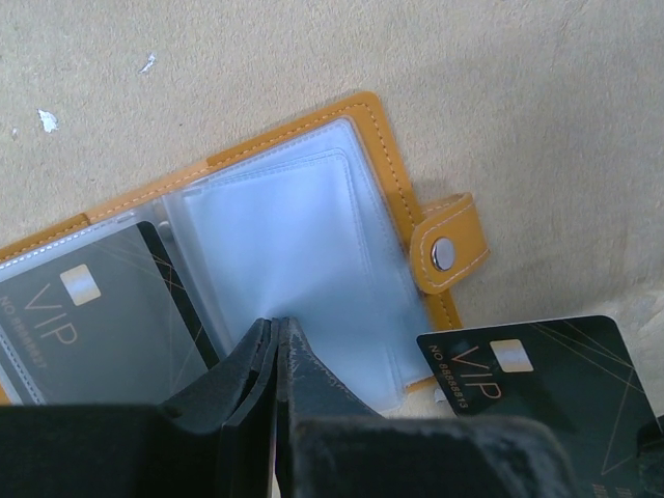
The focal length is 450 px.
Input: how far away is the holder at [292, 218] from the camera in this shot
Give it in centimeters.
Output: Around 14.5 centimetres
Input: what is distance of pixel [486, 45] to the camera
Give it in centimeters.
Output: Around 15.0 centimetres
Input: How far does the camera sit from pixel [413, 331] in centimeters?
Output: Around 15.8 centimetres
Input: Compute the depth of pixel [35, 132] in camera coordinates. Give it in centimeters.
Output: Around 13.5 centimetres
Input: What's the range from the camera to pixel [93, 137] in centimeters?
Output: Around 13.7 centimetres
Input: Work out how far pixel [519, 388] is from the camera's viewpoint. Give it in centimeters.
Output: Around 13.1 centimetres
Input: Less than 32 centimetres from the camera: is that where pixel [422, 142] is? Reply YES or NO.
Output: YES
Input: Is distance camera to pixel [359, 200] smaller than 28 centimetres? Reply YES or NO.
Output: YES
